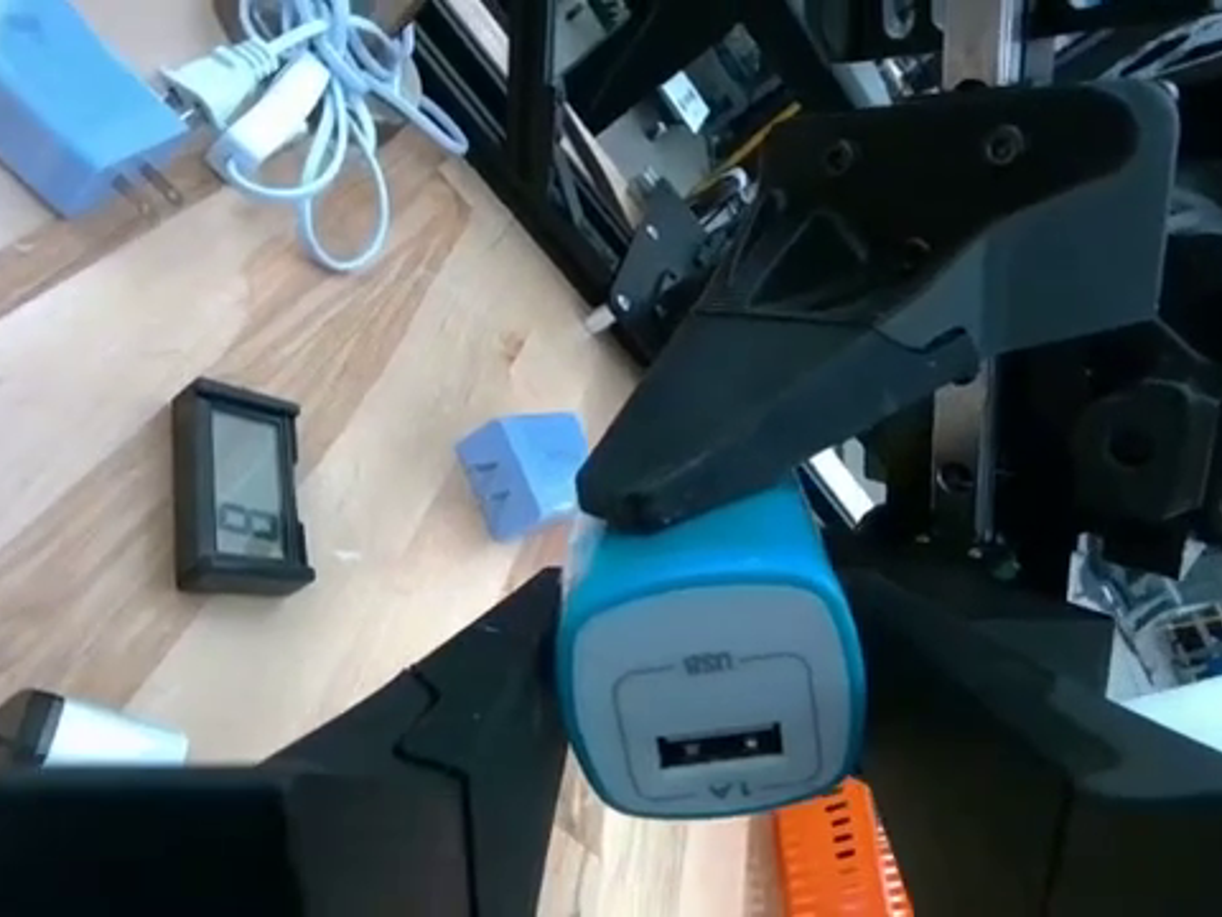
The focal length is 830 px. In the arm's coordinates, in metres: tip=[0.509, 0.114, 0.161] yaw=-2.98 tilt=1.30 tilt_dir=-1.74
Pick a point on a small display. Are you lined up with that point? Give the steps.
Small display: at (232, 485)
Where the gripper would land if lowered vertically: (114, 883)
Gap right in the image ≈ -0.018 m (measured in the arm's xy plane; from this camera angle, the point appears right of the landing spot)
Gap up in the image ≈ 0.102 m
Image right, in the arm's axes = (cos(yaw), sin(yaw)) = (cos(-2.98), sin(-2.98)) = (-0.987, -0.161)
Image up, in the arm's axes = (-sin(yaw), cos(yaw)) = (0.161, -0.987)
Move = gap right × image right + gap up × image up = -0.018 × (-0.987, -0.161) + 0.102 × (0.161, -0.987) = (0.034, -0.098) m
Goal = tip + move = (0.509, 0.114) + (0.034, -0.098) = (0.543, 0.016) m
Length of the move = √(0.034² + (-0.098)²) = 0.104 m
Lined up (within 0.02 m)? 0.104 ≥ 0.02, so no
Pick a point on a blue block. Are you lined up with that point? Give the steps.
Blue block: at (523, 472)
Where the gripper would land if lowered vertically: (114, 883)
Gap right in the image ≈ 0.077 m
Gap up in the image ≈ 0.168 m
Image right, in the arm's axes = (cos(yaw), sin(yaw)) = (cos(-2.98), sin(-2.98)) = (-0.987, -0.161)
Image up, in the arm's axes = (-sin(yaw), cos(yaw)) = (0.161, -0.987)
Move = gap right × image right + gap up × image up = 0.077 × (-0.987, -0.161) + 0.168 × (0.161, -0.987) = (-0.049, -0.178) m
Goal = tip + move = (0.509, 0.114) + (-0.049, -0.178) = (0.460, -0.064) m
Length of the move = √((-0.049)² + (-0.178)²) = 0.185 m
Lined up (within 0.02 m)? 0.185 ≥ 0.02, so no
